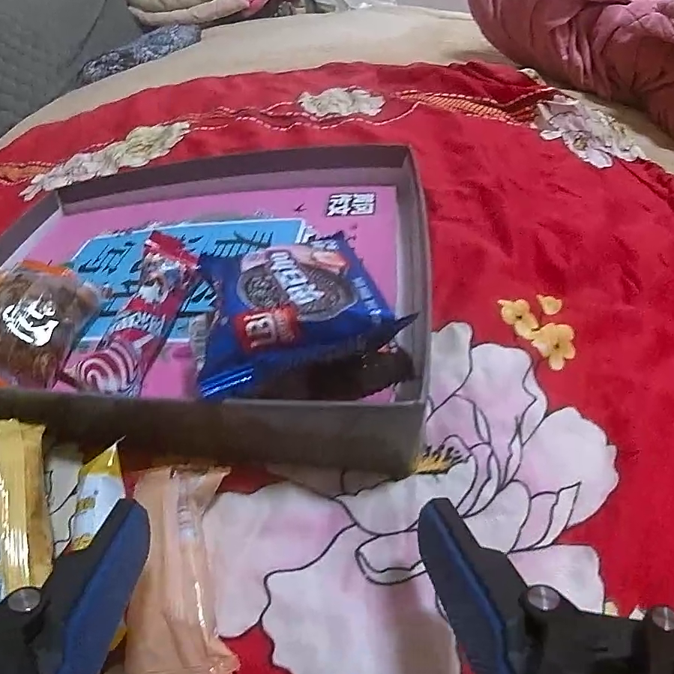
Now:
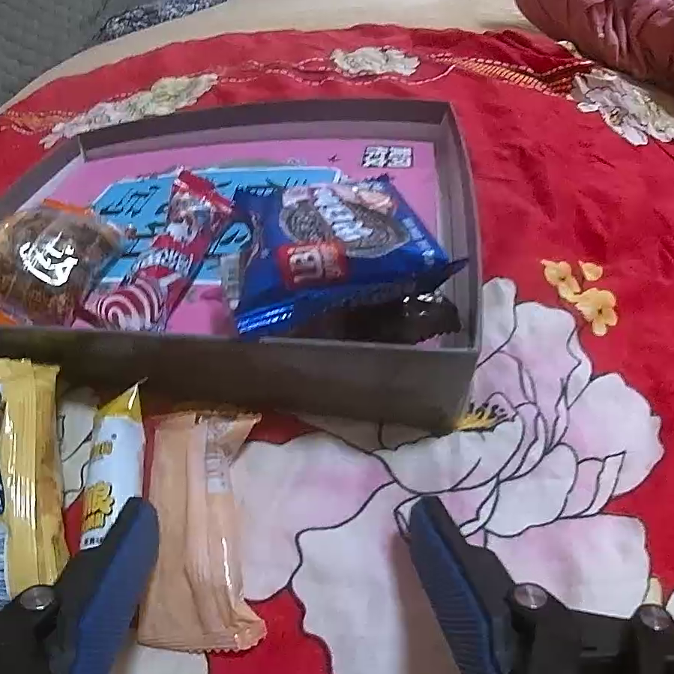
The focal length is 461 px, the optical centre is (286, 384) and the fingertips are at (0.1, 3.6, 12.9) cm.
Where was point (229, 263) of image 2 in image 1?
[196, 325]
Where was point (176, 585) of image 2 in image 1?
[156, 625]
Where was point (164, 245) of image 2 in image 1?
[137, 308]
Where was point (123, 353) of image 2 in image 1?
[103, 412]
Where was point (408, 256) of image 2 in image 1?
[356, 317]
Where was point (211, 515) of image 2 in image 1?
[185, 562]
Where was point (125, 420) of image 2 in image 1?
[105, 477]
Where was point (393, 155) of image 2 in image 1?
[357, 202]
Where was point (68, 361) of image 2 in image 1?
[53, 420]
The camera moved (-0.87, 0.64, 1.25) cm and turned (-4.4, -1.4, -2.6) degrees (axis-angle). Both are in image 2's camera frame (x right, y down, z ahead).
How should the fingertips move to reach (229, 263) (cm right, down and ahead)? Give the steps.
Same point in image 1: (196, 325)
Lens distortion: too large to triangulate
Depth ≈ 16.8 cm
Right of the camera = (x − centre x) × depth / focal length = (229 − 286) × 16.8 / 461 = -2.1 cm
Down from the camera = (y − centre y) × depth / focal length = (263 − 384) × 16.8 / 461 = -4.4 cm
From the fingertips = (right, down, depth) − fingertips = (-2.1, -4.4, 16.8) − (0.1, 3.6, 12.9) = (-2.2, -8.0, 3.9) cm
Between the fingers? no
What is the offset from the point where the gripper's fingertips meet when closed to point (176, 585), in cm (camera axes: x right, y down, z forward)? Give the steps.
Same point in image 1: (156, 625)
Lens distortion: too large to triangulate
Depth ≈ 11.1 cm
Right of the camera ≈ -2.9 cm
Down from the camera ≈ 5.3 cm
From the fingertips = (right, down, depth) − fingertips = (-2.9, 5.3, 11.1) − (0.1, 3.6, 12.9) = (-3.0, 1.7, -1.8) cm
Between the fingers? maybe
